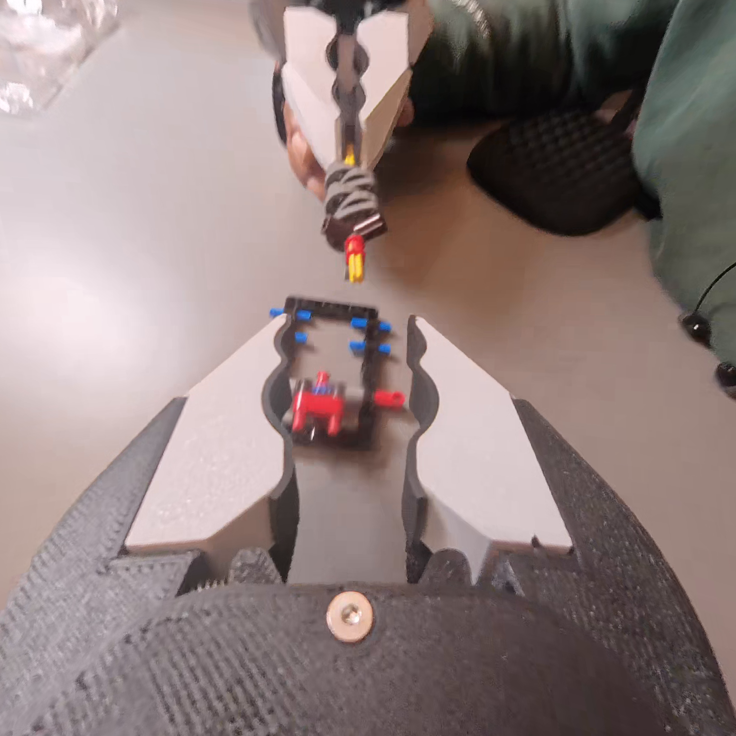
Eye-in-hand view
Compute the norm of the vector from pixel (54, 101) to the smooth grey table at (70, 205). I need it in cm.
13.3 centimeters
Given the green sleeve at (637, 48) and the smooth grey table at (70, 205), return the one closer to the camera.
the smooth grey table
Work out how far pixel (150, 133) is from the camera's viewpoint. I need it in cm.
29.2 centimeters
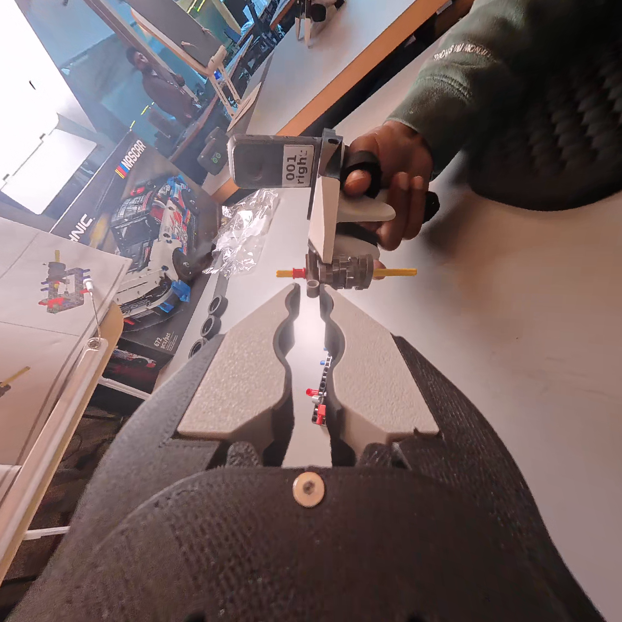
Compute the norm of the vector from the open instruction booklet at (50, 303) to pixel (134, 481). I need it in cm.
35.3 centimeters
Given pixel (43, 54) and pixel (32, 344), return the one closer to the camera.
pixel (32, 344)
Work out how far the set box at (144, 235) is from the camera's viewpoint. I need it in cm.
51.7 centimeters
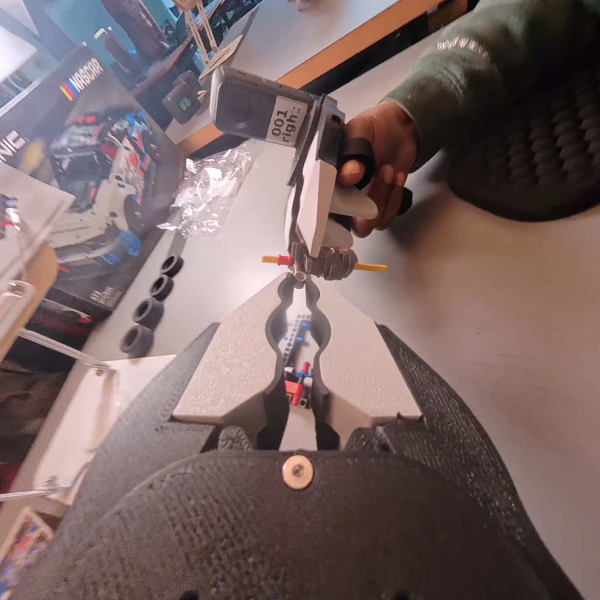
Compute the norm of the vector from the set box at (97, 156) to pixel (402, 416). I need it in cm.
60.6 centimeters
Work out how far the set box at (97, 156) is from the camera's viewpoint. I need it in cm.
44.2 centimeters
